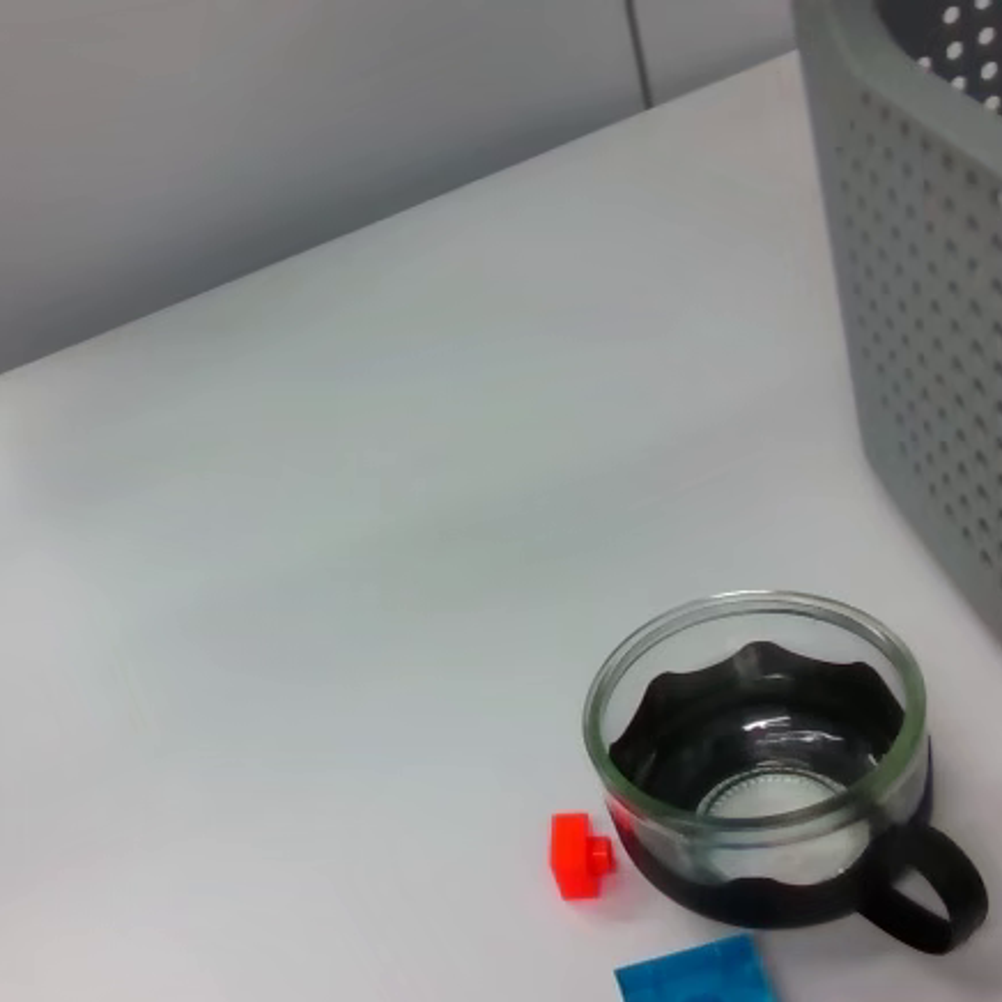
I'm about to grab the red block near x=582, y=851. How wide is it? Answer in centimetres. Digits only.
1.6

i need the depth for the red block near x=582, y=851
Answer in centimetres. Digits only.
34.5

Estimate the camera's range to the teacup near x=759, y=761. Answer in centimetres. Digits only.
35.8

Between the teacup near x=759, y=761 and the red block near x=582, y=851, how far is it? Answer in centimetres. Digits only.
5.3

